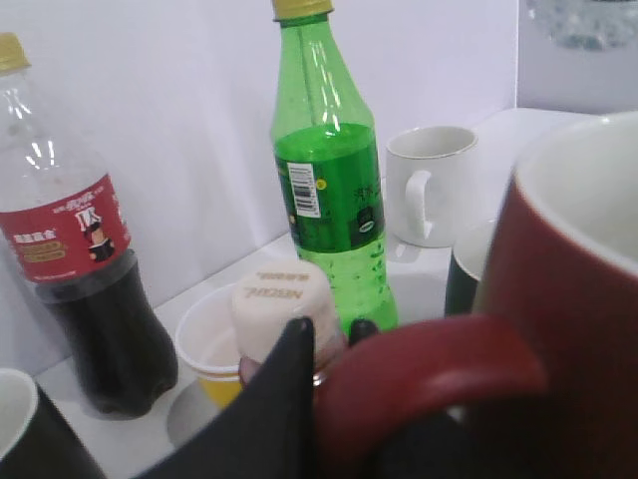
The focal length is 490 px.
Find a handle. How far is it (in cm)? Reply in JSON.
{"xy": [420, 225], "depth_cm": 40.9}
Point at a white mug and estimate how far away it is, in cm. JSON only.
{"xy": [433, 202], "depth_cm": 42.6}
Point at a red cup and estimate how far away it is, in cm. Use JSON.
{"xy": [539, 366], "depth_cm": 6.9}
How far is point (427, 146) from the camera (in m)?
0.488
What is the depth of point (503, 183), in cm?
54.3
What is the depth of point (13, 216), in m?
0.251
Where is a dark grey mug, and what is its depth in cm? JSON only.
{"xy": [471, 248], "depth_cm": 29.9}
